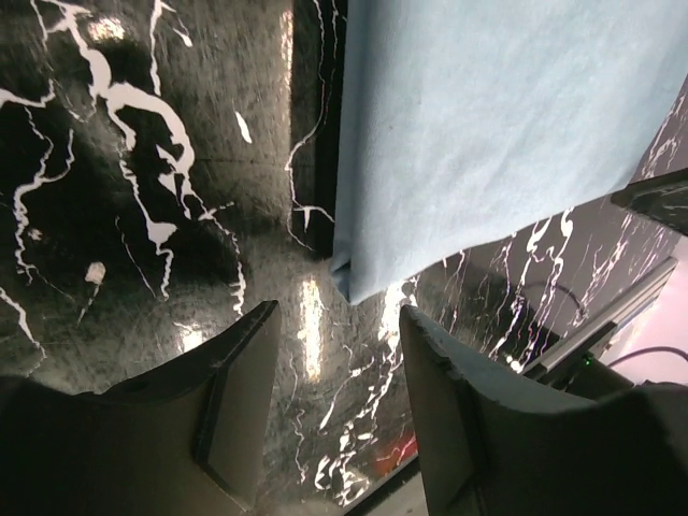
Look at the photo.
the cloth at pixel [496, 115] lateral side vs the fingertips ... right
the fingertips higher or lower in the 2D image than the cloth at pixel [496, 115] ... lower
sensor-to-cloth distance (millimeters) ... 161
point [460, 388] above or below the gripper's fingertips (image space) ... below
